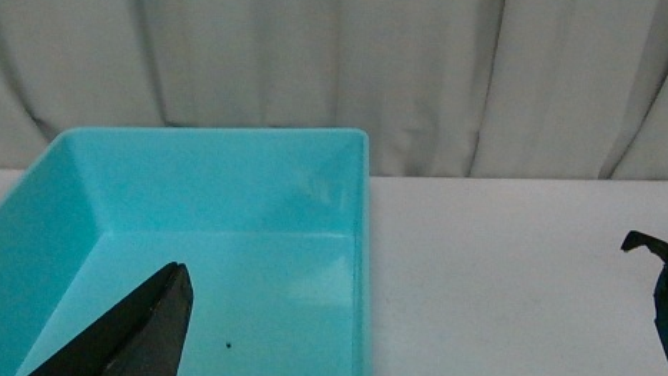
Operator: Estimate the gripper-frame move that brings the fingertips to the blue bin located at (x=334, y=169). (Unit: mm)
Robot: 29 millimetres to the left, 179 millimetres down and 317 millimetres forward
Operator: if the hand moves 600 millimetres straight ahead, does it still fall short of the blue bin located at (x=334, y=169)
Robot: no
